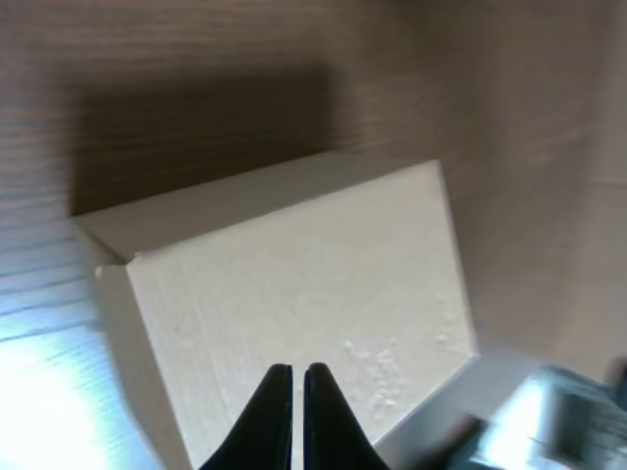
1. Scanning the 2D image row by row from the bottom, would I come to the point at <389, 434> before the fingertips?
Yes.
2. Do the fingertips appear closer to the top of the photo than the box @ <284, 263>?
No.
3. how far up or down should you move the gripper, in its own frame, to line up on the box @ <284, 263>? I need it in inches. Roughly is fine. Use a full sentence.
The up/down offset of the box @ <284, 263> from the tool axis, in the gripper's frame, is 1 inch down.
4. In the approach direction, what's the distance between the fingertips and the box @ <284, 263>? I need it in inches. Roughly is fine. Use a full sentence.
The gripper's remaining advance to be level with the box @ <284, 263> is 4 inches.
